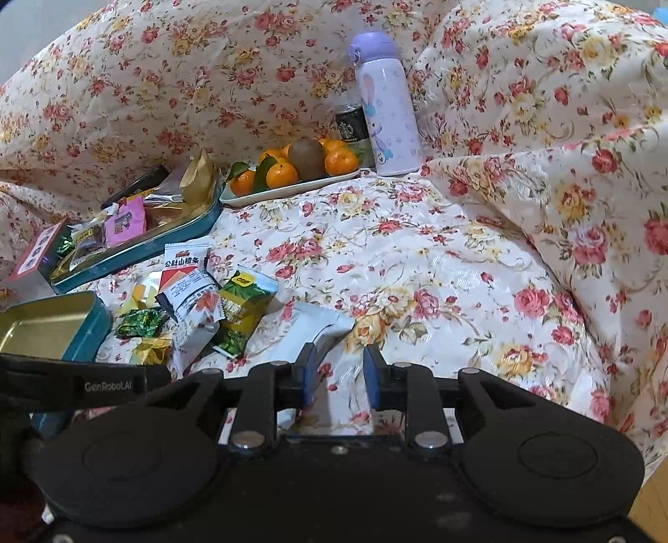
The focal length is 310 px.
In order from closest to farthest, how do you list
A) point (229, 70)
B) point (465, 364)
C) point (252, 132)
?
point (465, 364) < point (229, 70) < point (252, 132)

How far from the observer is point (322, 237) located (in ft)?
0.992

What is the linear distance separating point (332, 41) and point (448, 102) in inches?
7.22

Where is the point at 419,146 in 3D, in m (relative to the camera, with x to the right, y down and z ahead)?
(0.098, -0.163, 0.366)

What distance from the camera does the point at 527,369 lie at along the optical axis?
6.08 inches

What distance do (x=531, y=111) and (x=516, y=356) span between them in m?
0.192

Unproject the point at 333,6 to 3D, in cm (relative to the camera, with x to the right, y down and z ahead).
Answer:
(-1.2, -36.4, 30.5)

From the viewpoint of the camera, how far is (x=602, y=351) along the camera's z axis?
15.3 centimetres

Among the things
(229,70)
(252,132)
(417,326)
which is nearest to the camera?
(417,326)

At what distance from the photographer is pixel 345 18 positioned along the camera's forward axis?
31.9cm

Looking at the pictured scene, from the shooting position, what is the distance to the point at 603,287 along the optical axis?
0.151 metres

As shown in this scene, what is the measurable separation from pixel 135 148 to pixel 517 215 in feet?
1.761

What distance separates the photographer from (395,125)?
1.143 ft

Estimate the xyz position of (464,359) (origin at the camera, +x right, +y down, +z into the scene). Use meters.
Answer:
(0.074, 0.051, 0.173)

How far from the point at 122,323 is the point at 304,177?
279 millimetres

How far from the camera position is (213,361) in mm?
205

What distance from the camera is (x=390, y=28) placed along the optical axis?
0.322 m

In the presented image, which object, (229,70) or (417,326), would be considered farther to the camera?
(229,70)

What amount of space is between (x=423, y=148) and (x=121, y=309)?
42.5 centimetres

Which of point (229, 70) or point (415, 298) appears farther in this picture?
point (229, 70)

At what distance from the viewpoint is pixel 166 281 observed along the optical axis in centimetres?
26.3

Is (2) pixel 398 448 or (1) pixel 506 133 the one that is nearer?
(2) pixel 398 448

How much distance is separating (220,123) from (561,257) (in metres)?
0.474
